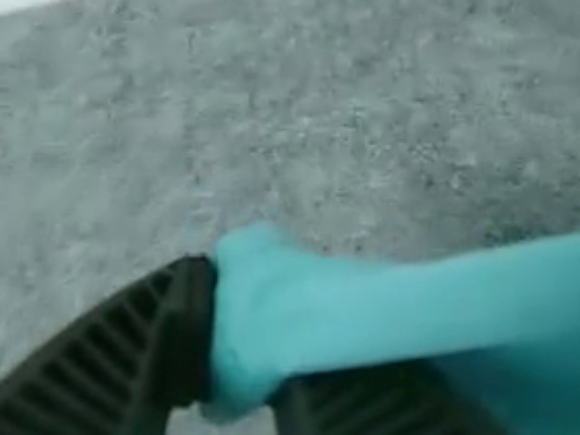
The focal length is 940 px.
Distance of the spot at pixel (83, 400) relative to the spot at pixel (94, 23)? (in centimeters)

Around 24.0 centimeters

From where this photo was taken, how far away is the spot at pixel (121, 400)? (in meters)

Around 0.108 meters

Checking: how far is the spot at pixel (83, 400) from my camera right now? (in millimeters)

Around 106 millimeters

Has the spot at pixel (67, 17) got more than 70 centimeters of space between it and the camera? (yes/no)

No

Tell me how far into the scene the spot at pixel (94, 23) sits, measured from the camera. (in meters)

Around 0.325 meters

